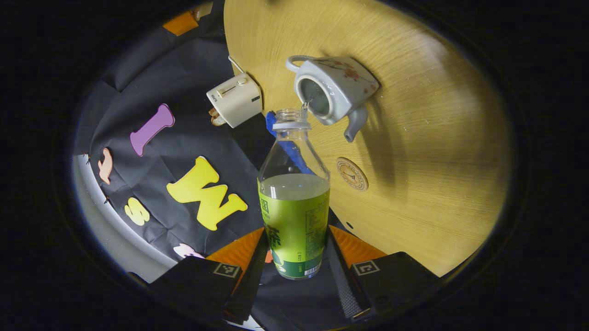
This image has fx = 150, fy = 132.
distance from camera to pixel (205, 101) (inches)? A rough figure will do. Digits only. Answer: 20
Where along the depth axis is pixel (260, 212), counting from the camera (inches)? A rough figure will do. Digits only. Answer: 25
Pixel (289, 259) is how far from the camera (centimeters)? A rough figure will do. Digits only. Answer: 11
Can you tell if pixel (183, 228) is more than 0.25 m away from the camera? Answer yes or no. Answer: yes
